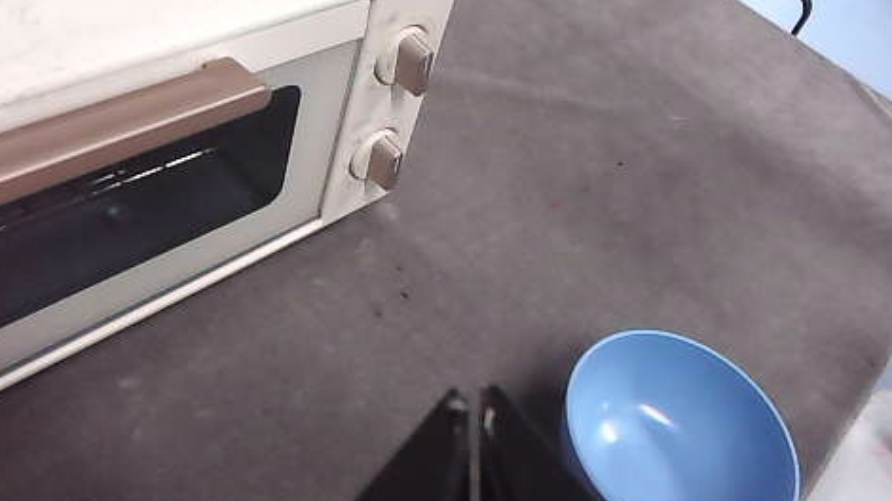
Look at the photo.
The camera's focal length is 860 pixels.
My fingers need to get to the bowl near 684,445. Left or right, up or down, forward or back, by how much each? Answer: right by 12.6 cm; down by 24.5 cm; forward by 32.3 cm
My fingers need to get to the steamer near 101,73. Left or right, up or down, forward or back, by how much each? Answer: left by 13.9 cm; up by 0.6 cm; forward by 20.4 cm
